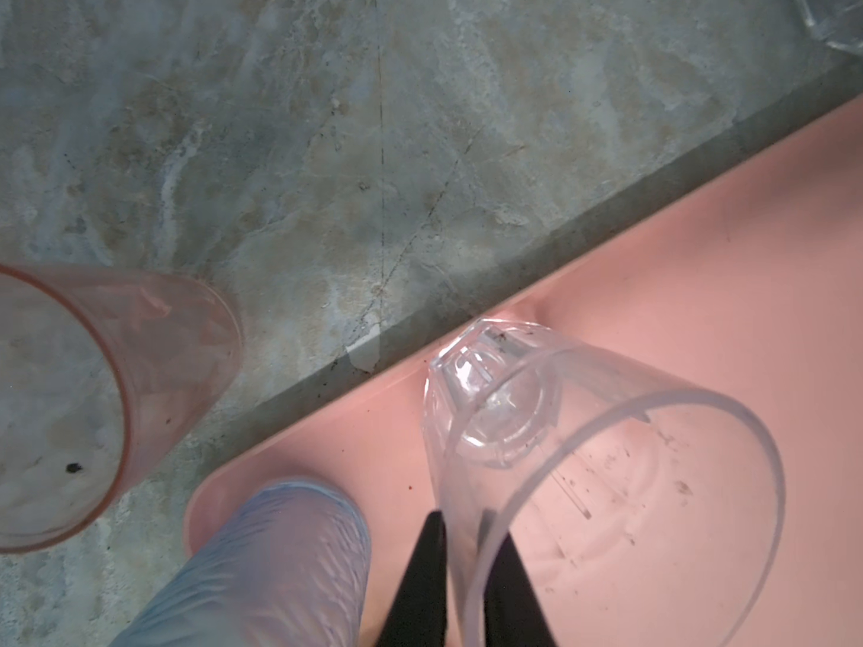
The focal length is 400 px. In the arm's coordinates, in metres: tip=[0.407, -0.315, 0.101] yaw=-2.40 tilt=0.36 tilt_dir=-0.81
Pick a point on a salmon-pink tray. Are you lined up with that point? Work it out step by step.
Salmon-pink tray: pixel (828, 287)
Going straight down, the gripper lands at: (457, 397)
Gap right in the picture ≈ 0.166 m
Gap up in the picture ≈ 0.048 m
Picture right, in the arm's axes = (cos(yaw), sin(yaw)) = (cos(-2.40), sin(-2.40)) = (-0.737, -0.675)
Picture up, in the arm's axes = (-sin(yaw), cos(yaw)) = (0.675, -0.737)
Move = gap right * picture right + gap up * picture up = 0.166 * (-0.737, -0.675) + 0.048 * (0.675, -0.737) = (-0.090, -0.147) m
New position = tip + move = (0.407, -0.315) + (-0.090, -0.147) = (0.317, -0.462) m
Distance to move = sqrt((-0.090)^2 + (-0.147)^2) = 0.172 m
Lined up (within 0.02 m)? 0.172 >= 0.02, so no
